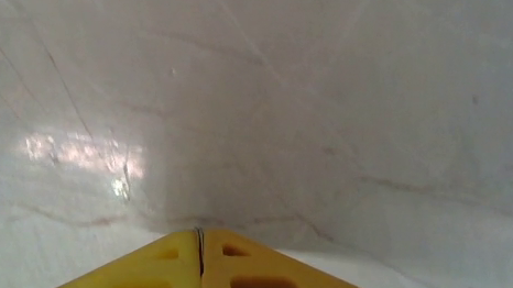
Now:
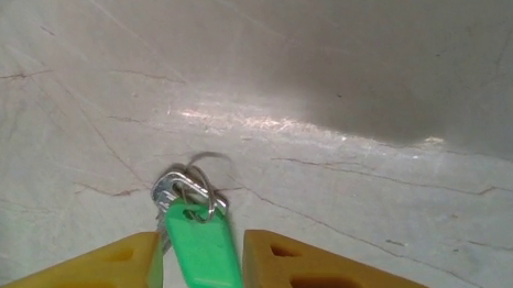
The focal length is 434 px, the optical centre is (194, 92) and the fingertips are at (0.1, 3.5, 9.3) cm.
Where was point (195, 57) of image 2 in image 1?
[291, 27]
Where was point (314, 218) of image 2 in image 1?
[385, 260]
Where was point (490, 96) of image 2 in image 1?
out of view
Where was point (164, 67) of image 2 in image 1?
[235, 36]
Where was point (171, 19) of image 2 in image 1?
out of view
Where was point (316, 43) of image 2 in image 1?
[473, 27]
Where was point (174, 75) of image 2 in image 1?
[247, 49]
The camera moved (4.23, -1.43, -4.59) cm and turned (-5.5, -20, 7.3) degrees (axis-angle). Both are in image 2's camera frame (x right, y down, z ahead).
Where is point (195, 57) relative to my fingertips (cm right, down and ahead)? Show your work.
Match in image 1: (291, 27)
Lens distortion: small
Without the rotation = (291, 27) rotated by (5.5, 20, -7.3) degrees = (461, -55)
Disparity in x = 461 - 195 = 266 px
Pixels from centre = 461 - 194 = 267 px
Depth = (focal length * move right - pixels from centre * move ahead) / disparity = (434 * 4.23 - 267 * (-4.59)) / 266 = (1835.82 - (-1225.53)) / 266 = 3061.35 / 266 = 11.5 cm
Right of the camera = (x - centre x) * depth / focal length = (195 - 194) * 11.5 / 434 = 0.0 cm
Down from the camera = (y - centre y) * depth / focal length = (57 - 92) * 11.5 / 434 = -0.9 cm
From the fingertips = (right, down, depth) - fingertips = (0.0, -0.9, 11.5) - (0.1, 3.5, 9.3) = (-0.1, -4.4, 2.2) cm
Would the fingertips close on that exact spot? no
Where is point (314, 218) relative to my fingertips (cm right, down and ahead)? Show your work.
Match in image 1: (385, 260)
Lens distortion: small
Without the rotation = (385, 260) rotated by (5.5, 20, -7.3) degrees = (622, 209)
Disparity in x = 622 - 314 = 308 px
Pixels from centre = 622 - 194 = 428 px
Depth = (focal length * move right - pixels from centre * move ahead) / disparity = (434 * 4.23 - 428 * (-4.59)) / 308 = (1835.82 - (-1964.52)) / 308 = 3800.34 / 308 = 12.3 cm
Right of the camera = (x - centre x) * depth / focal length = (314 - 194) * 12.3 / 434 = 3.4 cm
Down from the camera = (y - centre y) * depth / focal length = (218 - 92) * 12.3 / 434 = 3.6 cm
From the fingertips = (right, down, depth) - fingertips = (3.4, 3.6, 12.3) - (0.1, 3.5, 9.3) = (3.3, 0.1, 3.0) cm
Would the fingertips close on that exact spot? no
